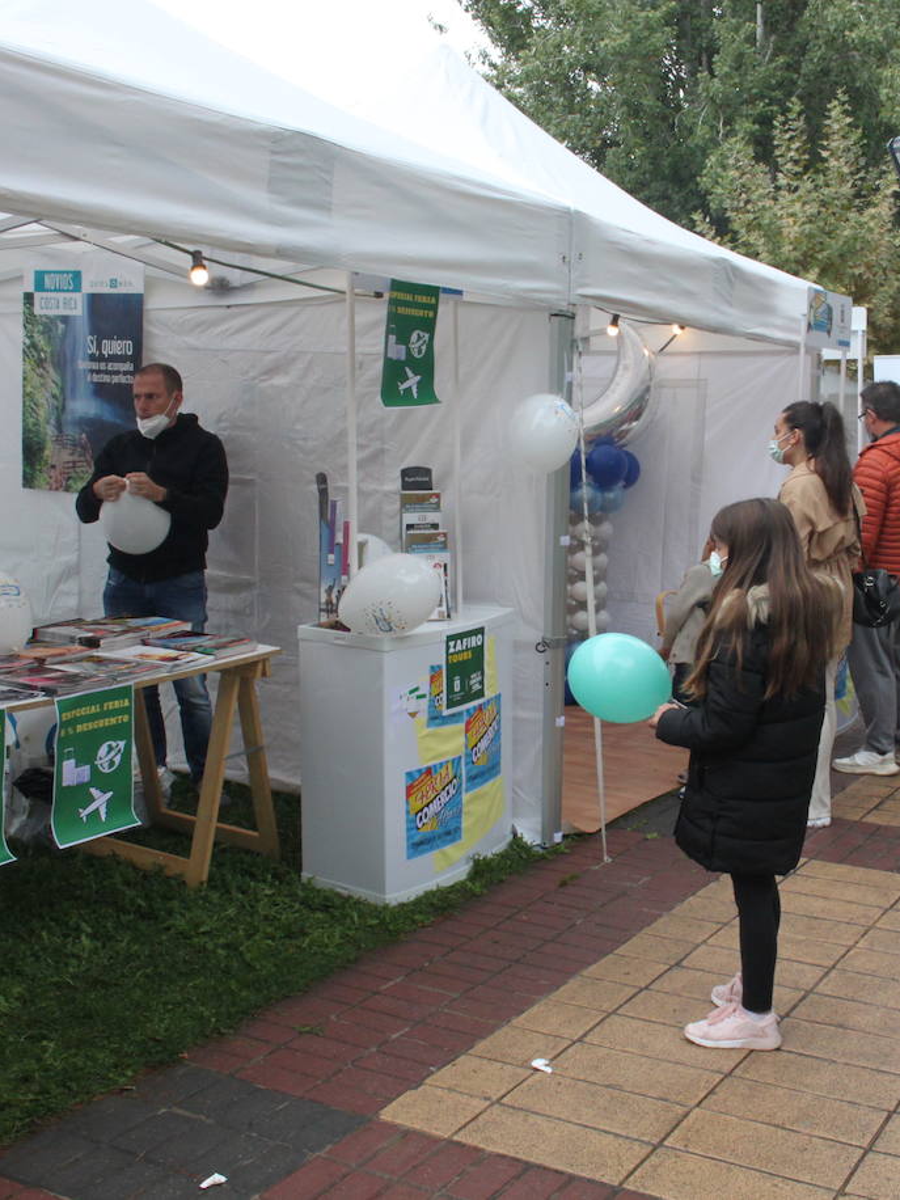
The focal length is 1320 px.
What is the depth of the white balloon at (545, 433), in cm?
493.0
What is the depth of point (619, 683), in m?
3.648
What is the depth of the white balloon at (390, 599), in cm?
450.4
